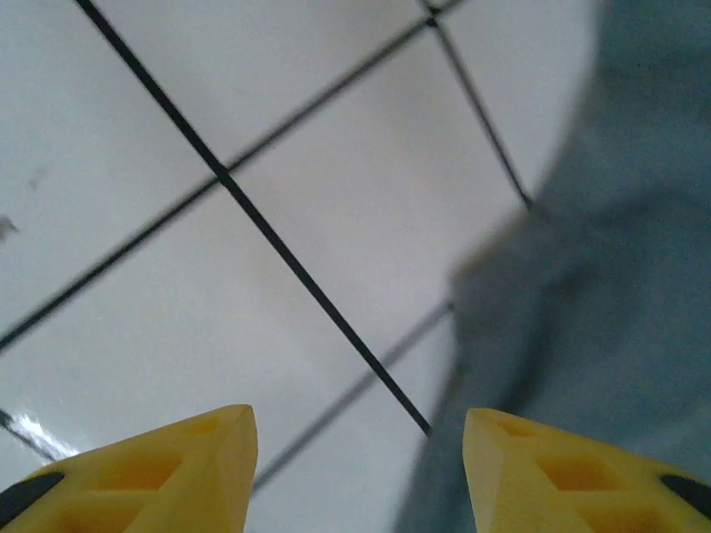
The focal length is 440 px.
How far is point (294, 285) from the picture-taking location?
164 mm

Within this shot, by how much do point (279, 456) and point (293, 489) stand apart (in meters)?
0.017

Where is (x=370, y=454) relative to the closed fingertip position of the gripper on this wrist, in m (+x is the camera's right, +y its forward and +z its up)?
(0.006, 0.098, -0.047)

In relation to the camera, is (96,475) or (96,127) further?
(96,127)

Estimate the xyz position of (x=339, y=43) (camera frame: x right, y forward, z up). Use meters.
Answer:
(-0.005, 0.154, 0.079)

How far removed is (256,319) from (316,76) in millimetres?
89

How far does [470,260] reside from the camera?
0.635ft

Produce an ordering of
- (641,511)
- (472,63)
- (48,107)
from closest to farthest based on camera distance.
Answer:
(641,511) → (48,107) → (472,63)

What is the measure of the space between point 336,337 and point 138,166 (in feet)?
0.304

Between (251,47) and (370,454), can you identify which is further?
(370,454)

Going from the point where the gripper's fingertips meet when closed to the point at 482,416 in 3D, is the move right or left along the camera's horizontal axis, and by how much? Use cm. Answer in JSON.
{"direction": "right", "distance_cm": 2.3}

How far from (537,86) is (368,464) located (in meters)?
0.182

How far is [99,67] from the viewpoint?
12.8 centimetres

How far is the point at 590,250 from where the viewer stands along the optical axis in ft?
0.682

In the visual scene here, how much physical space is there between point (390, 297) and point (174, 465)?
121 millimetres

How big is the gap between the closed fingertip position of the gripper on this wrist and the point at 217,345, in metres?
0.081

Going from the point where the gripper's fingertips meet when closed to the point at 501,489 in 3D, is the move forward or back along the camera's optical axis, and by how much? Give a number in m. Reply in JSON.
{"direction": "back", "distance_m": 0.022}

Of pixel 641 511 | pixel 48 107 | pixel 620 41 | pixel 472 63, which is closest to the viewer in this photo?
pixel 641 511

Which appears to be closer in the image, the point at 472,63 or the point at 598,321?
the point at 472,63

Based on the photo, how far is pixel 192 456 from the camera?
0.070m

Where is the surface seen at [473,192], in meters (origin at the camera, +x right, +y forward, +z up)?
(0.051, 0.188, 0.033)

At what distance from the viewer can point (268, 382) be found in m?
0.167

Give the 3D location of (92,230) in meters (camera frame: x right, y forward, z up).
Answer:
(-0.081, 0.135, 0.012)

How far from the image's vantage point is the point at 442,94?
0.173 metres

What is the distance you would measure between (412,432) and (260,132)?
143mm

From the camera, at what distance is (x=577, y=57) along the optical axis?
19.6 centimetres

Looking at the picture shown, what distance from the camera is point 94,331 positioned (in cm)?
14.0
